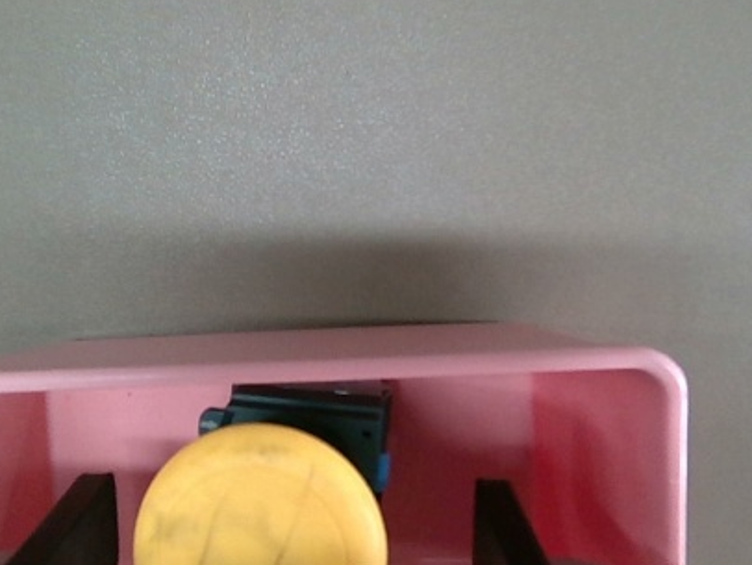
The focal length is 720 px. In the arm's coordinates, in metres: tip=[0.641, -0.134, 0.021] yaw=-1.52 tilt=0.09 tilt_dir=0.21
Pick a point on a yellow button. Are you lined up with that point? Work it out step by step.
Yellow button: at (258, 539)
Where the gripper would land: (300, 506)
Gap right in the picture ~ -0.001 m
Gap up in the picture ~ 0.017 m (measured in the arm's xy plane; from this camera angle, the point appears below the landing spot)
Picture right, in the arm's axes = (cos(yaw), sin(yaw)) = (cos(-1.52), sin(-1.52)) = (0.051, -0.999)
Picture up, in the arm's axes = (-sin(yaw), cos(yaw)) = (0.999, 0.051)
Move = gap right * picture right + gap up * picture up = -0.001 * (0.051, -0.999) + 0.017 * (0.999, 0.051) = (0.017, 0.002) m
Goal = tip + move = (0.641, -0.134) + (0.017, 0.002) = (0.658, -0.132) m
Distance to move = sqrt(0.017**2 + 0.002**2) = 0.017 m
Lined up (within 0.02 m)? 0.017 < 0.02, so yes
